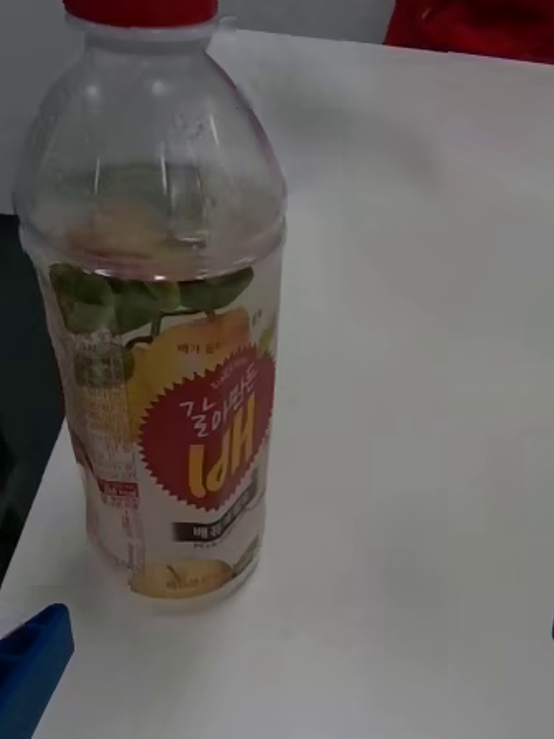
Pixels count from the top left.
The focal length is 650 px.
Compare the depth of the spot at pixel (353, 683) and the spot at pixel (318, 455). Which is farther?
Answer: The spot at pixel (318, 455) sits farther back.
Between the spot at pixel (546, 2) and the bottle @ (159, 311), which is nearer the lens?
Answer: Pretty sure it's the bottle @ (159, 311).
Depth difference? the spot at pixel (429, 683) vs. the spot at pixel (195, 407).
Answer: That's about 0.044 metres.
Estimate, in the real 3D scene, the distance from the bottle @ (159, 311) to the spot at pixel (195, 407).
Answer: Approximately 0.031 metres.
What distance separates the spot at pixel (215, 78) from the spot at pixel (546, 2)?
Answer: Somewhere around 1.283 metres.
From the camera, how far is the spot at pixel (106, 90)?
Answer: Roughly 0.147 metres from the viewpoint.
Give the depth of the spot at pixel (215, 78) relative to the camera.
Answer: 0.159 metres or so.
